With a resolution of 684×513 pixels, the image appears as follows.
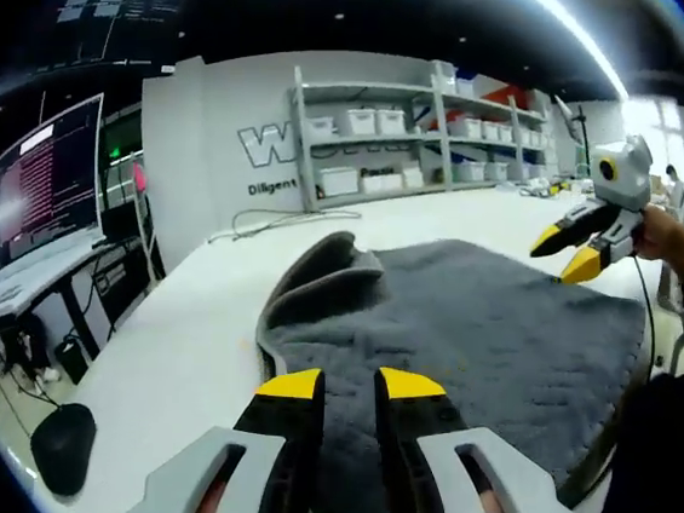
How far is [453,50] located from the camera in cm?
240.2

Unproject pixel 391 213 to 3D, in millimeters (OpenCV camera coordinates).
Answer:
(165, -144, 841)

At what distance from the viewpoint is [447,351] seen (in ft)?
0.544

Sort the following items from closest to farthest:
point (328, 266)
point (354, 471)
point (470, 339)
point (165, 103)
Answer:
point (354, 471)
point (470, 339)
point (328, 266)
point (165, 103)

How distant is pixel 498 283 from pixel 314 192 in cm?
211.1

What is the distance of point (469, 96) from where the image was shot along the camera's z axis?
7.951ft

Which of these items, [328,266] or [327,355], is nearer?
[327,355]

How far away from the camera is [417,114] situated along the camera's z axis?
288.9 centimetres

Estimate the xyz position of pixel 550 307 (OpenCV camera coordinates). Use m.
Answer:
(0.197, 0.049, 0.181)

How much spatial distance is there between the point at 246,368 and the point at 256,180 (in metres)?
2.714

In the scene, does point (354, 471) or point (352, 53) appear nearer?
point (354, 471)

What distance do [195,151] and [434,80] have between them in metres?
2.627

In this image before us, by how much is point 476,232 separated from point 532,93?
5164 mm

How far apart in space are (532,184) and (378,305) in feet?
4.167

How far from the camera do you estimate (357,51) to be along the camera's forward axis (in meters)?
2.523

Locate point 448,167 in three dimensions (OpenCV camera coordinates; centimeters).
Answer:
(114.7, -96.4, 249.8)

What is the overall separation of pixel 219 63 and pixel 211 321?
3203 mm

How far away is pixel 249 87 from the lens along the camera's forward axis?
2.306 meters

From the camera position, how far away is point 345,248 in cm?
27.7

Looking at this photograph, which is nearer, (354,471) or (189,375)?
(354,471)

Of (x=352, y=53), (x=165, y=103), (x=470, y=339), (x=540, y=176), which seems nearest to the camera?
(x=470, y=339)

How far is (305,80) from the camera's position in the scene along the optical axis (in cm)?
246.6

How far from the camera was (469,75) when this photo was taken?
2.956 meters
